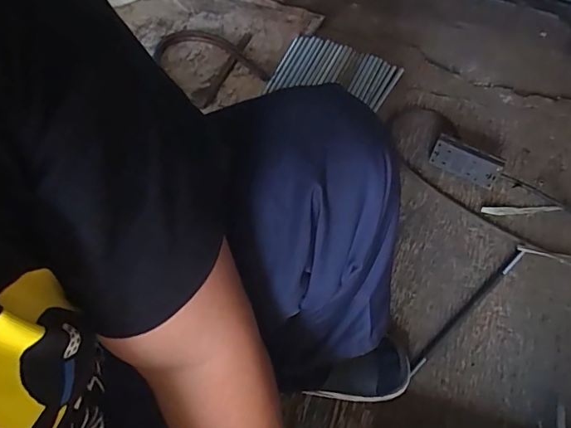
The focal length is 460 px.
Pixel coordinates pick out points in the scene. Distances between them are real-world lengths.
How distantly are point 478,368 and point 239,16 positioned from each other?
1.001 meters

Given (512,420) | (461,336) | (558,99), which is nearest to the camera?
(512,420)

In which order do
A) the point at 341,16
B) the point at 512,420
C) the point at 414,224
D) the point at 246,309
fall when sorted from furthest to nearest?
the point at 341,16 → the point at 414,224 → the point at 512,420 → the point at 246,309

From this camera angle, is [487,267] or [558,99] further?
[558,99]

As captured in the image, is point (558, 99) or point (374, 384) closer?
point (374, 384)

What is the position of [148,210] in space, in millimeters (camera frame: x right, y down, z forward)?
(-64, -2, 224)

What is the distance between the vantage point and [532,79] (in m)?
1.011

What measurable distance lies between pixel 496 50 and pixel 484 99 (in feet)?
0.530

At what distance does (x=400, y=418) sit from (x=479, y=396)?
13.0cm

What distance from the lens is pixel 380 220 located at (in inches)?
13.99

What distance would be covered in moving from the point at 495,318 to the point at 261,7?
0.946 m

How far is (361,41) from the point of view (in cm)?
109.7

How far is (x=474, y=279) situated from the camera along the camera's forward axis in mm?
776

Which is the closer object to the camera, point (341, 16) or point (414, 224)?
point (414, 224)

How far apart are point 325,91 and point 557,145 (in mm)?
772

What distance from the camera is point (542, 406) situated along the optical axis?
0.668m

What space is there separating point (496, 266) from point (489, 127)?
1.116 ft

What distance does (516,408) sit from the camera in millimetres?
669

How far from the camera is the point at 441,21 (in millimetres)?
1123

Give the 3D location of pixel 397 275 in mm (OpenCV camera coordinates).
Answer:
(194, 107, 789)

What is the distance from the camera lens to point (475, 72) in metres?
1.045

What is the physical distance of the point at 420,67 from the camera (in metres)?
1.057

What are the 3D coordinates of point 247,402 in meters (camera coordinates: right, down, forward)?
(-0.025, 0.129, 0.320)
